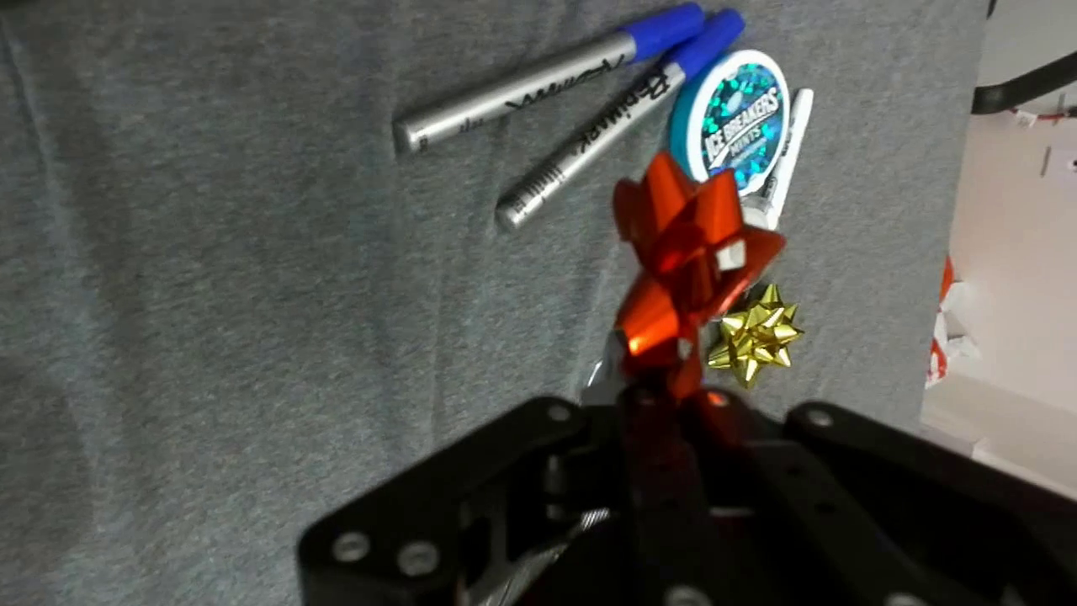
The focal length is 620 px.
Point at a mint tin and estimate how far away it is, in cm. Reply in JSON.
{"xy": [740, 121], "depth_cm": 34.7}
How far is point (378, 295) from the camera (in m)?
0.273
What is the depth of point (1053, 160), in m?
1.495
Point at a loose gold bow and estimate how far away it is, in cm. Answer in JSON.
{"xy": [756, 335], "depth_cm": 40.6}
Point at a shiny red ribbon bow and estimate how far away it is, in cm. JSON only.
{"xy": [692, 261], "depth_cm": 12.9}
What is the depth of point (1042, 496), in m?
0.098
